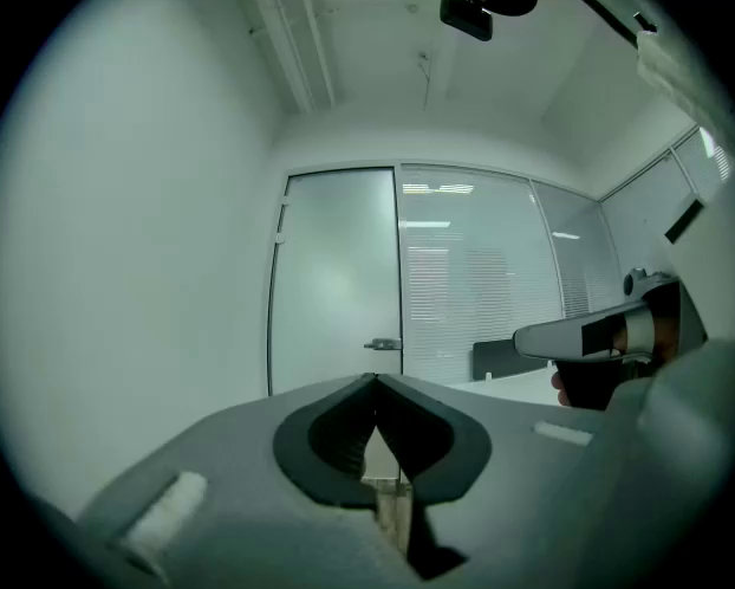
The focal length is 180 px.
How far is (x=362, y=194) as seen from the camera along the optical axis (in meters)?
1.189

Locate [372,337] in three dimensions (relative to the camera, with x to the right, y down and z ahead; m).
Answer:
(0.031, 0.256, 1.039)

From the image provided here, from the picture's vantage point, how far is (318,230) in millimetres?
1169

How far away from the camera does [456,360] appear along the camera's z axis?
3.195ft

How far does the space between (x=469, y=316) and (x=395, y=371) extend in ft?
1.858

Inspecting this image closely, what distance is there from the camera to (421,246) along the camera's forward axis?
1090 millimetres

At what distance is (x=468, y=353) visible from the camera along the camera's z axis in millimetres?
973

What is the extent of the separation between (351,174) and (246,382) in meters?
1.693

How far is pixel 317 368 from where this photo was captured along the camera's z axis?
3.384ft

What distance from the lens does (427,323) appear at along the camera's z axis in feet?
3.351

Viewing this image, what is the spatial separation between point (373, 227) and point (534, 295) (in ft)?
4.034

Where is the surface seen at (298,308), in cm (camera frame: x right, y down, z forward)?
(-44.1, 8.8, 109.6)

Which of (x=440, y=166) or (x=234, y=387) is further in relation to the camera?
(x=440, y=166)

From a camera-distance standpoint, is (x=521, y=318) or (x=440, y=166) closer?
(x=521, y=318)

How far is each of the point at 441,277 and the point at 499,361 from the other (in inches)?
24.67

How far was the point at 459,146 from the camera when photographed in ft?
3.897

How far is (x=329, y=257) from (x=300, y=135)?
1.380 metres

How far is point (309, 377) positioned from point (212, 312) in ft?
2.300

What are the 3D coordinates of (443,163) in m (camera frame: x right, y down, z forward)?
(0.602, -1.034, 1.149)

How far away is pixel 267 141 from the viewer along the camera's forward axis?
122.3 cm
